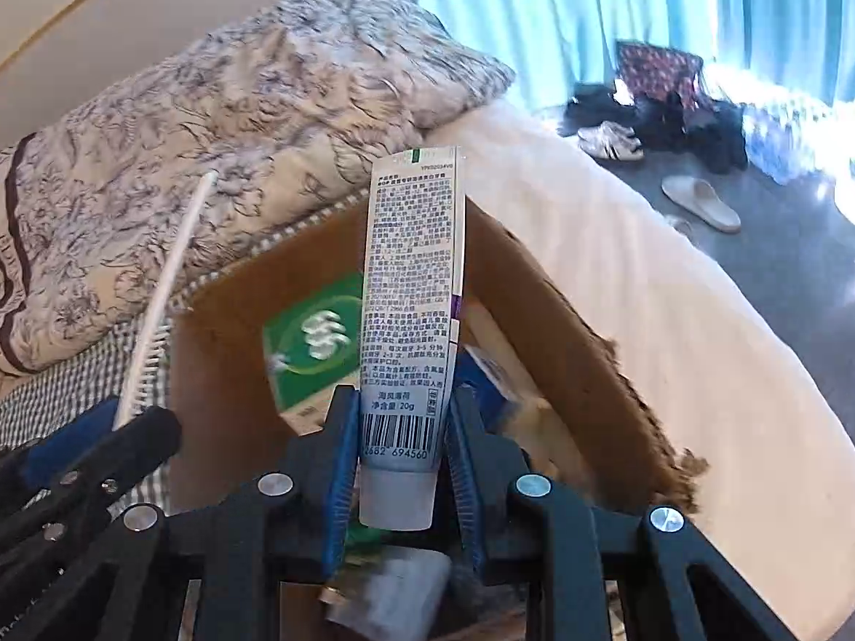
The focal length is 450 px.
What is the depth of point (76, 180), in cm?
75.3
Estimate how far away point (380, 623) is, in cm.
18.5
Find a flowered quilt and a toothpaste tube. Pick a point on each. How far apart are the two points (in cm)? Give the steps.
Flowered quilt: pixel (49, 246), depth: about 73.6 cm
Toothpaste tube: pixel (412, 276), depth: about 12.8 cm
Gap in the image plane: about 75.9 cm
Depth gap = 73.6 - 12.8 = 60.8 cm
Total distance = sqrt(gap in the image plane^2 + depth gap^2) = sqrt(75.9^2 + 60.8^2) = 97.2 cm
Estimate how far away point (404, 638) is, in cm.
17.4
